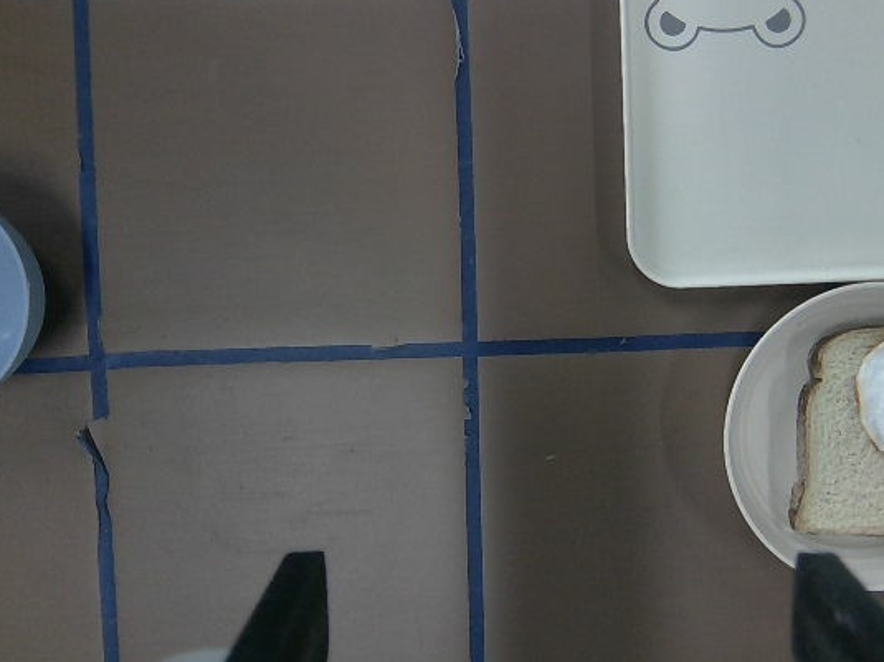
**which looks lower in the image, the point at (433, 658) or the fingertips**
The point at (433, 658).

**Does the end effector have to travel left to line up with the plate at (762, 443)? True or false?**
False.

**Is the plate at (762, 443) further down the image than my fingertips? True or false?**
False.

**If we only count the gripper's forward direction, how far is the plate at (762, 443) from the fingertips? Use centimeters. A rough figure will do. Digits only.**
34

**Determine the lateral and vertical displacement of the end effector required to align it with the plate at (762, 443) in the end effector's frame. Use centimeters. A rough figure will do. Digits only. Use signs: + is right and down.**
[16, 8]

